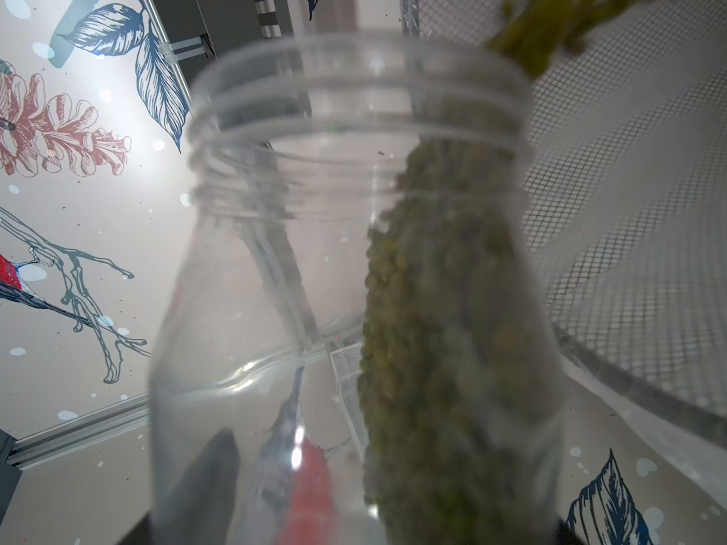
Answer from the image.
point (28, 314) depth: 403 millimetres.
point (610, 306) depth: 136 millimetres.
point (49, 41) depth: 271 millimetres.
